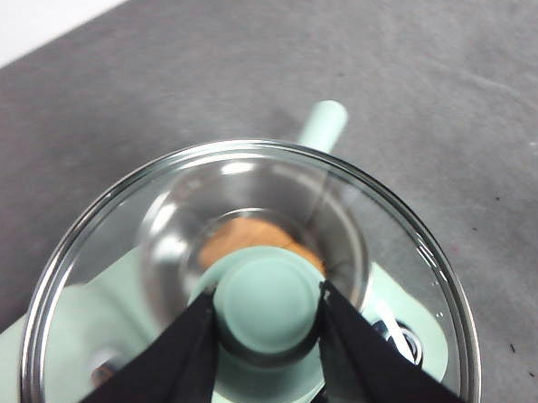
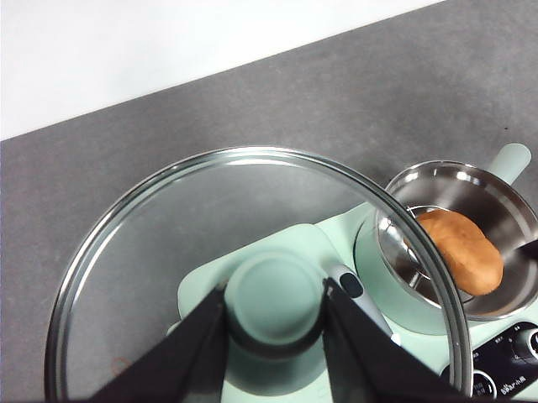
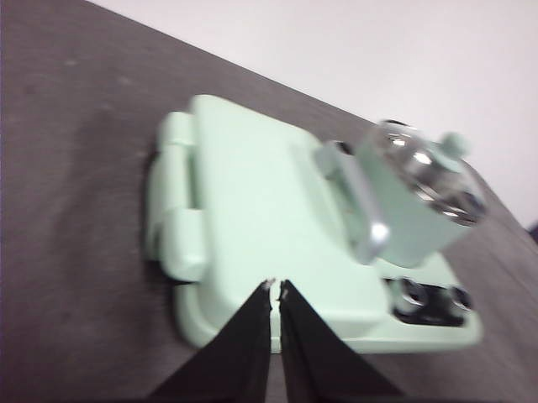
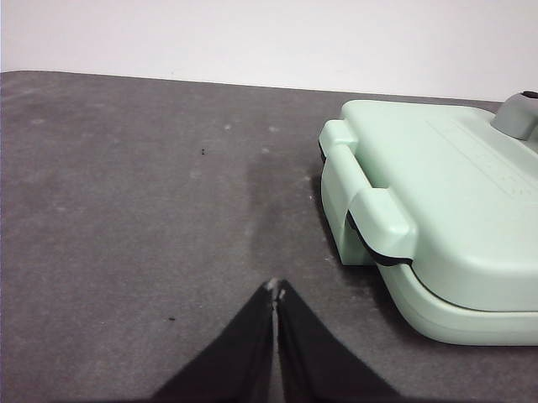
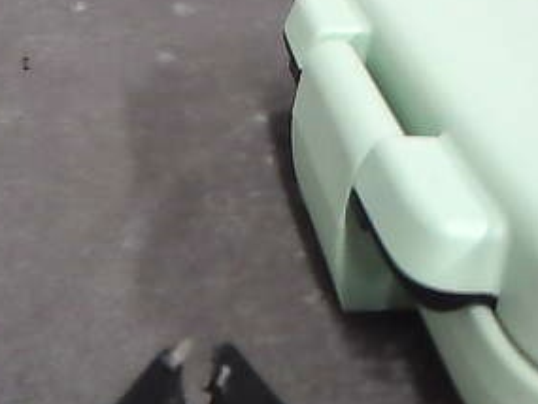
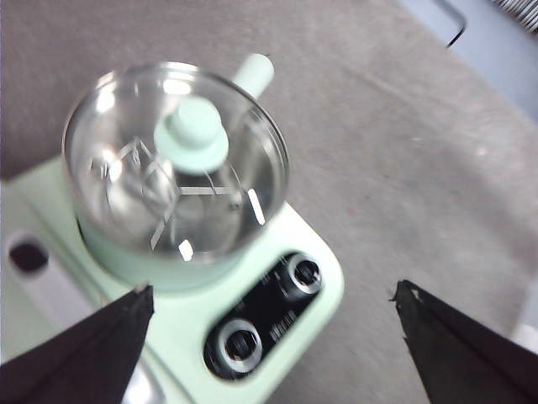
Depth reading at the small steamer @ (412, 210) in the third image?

382 mm.

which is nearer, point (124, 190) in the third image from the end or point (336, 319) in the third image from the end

Point (336, 319) in the third image from the end.

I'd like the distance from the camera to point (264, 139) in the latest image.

315 mm.

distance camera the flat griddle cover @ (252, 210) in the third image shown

307 mm.

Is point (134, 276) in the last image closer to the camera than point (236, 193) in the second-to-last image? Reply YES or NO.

YES.

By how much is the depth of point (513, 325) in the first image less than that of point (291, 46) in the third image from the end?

249 mm.

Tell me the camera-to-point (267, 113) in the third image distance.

645 mm.

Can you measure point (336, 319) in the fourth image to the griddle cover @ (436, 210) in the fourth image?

98 mm.

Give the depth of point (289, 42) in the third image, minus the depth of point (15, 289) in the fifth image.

416 mm.

